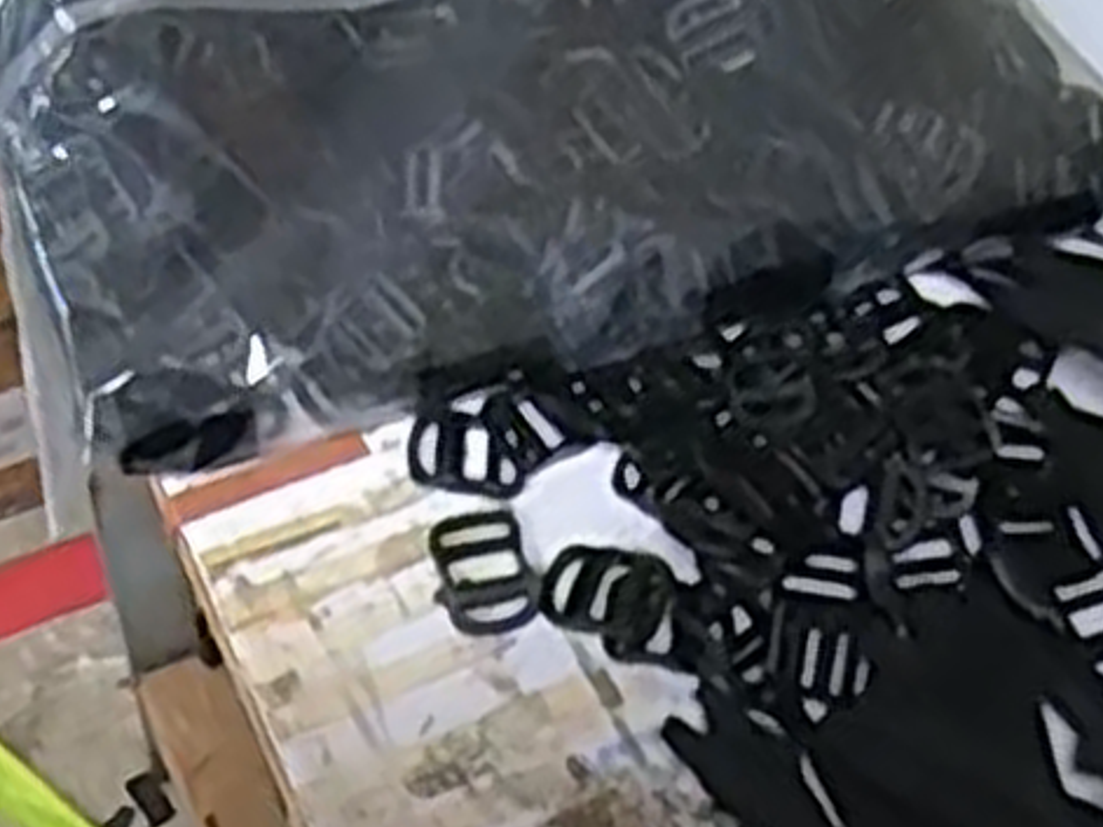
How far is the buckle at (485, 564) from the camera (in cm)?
50.4
